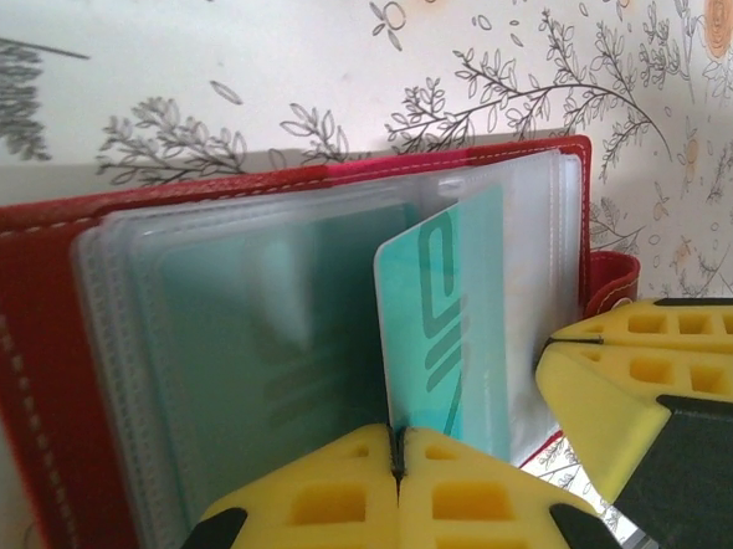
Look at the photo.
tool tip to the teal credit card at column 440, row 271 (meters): 0.037
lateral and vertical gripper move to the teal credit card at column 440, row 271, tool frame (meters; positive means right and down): 0.009, -0.030
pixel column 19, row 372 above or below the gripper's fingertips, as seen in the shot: above
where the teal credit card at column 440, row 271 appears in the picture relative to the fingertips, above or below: above
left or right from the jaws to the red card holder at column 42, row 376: left
